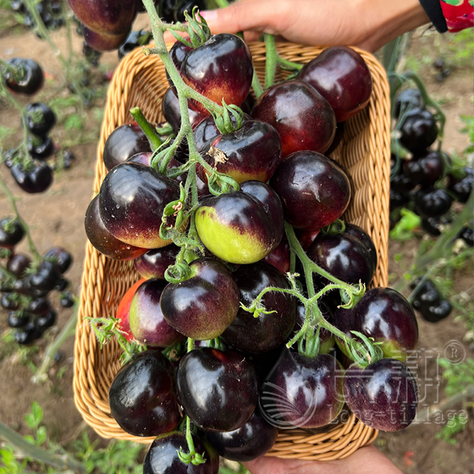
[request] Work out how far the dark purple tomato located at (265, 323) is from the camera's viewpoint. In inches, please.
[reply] about 15.9 in
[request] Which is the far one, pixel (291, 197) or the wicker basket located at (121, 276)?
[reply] the wicker basket located at (121, 276)
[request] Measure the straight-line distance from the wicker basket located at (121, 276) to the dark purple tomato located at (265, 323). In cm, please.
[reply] about 18.2 cm
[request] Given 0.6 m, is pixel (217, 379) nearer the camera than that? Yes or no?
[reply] yes
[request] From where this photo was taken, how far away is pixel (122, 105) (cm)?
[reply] about 53.0 cm
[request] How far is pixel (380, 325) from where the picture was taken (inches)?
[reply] about 16.4 in
